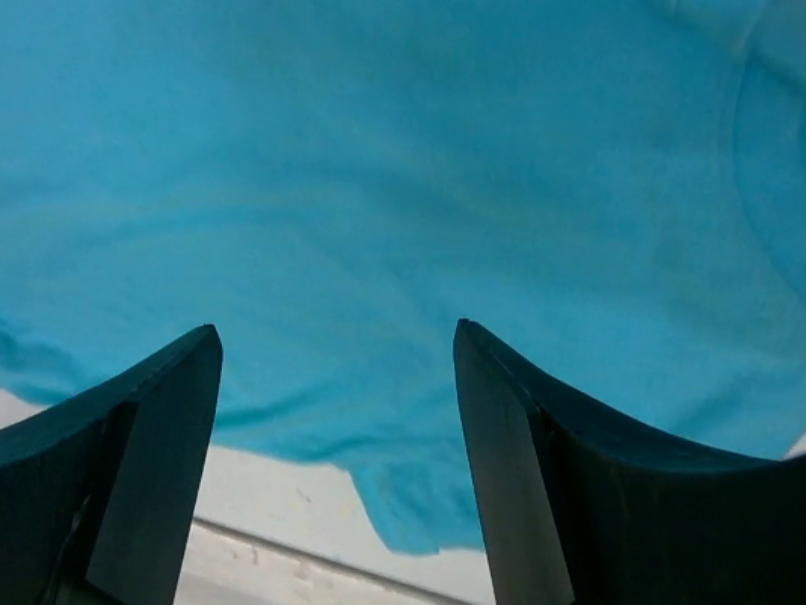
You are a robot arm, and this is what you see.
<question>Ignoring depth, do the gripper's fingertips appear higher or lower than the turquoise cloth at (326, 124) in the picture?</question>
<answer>lower</answer>
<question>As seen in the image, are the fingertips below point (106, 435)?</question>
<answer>no</answer>
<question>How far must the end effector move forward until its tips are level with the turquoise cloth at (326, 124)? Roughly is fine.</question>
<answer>approx. 0.09 metres</answer>
